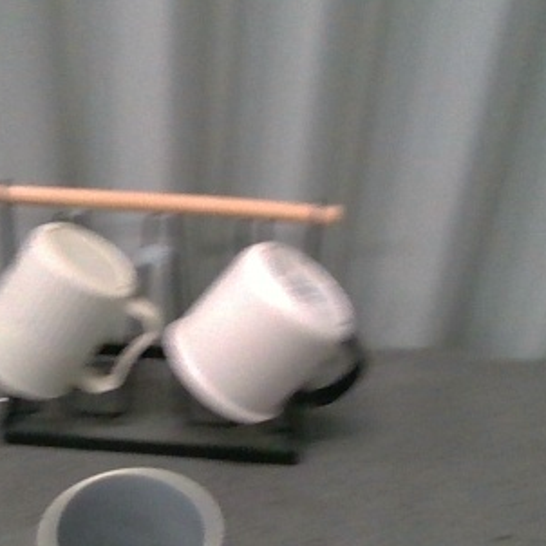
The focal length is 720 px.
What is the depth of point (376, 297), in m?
0.692
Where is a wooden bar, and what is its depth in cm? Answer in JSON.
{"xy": [56, 197], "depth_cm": 51.2}
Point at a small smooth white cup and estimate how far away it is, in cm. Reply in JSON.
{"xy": [132, 537], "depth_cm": 40.2}
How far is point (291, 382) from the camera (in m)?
0.470
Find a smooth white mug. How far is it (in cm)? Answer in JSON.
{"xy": [273, 320], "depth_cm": 43.9}
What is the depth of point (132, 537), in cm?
40.2
